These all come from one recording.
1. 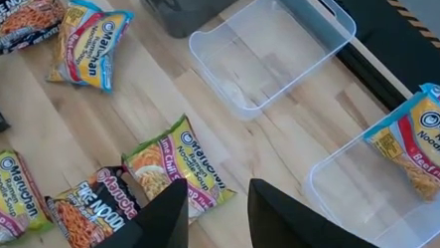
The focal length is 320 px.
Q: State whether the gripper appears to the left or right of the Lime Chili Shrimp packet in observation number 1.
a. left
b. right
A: a
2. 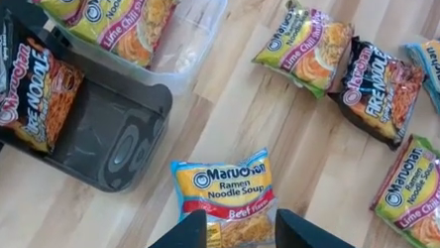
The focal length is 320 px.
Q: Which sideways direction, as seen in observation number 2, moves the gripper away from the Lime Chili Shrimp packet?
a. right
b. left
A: b
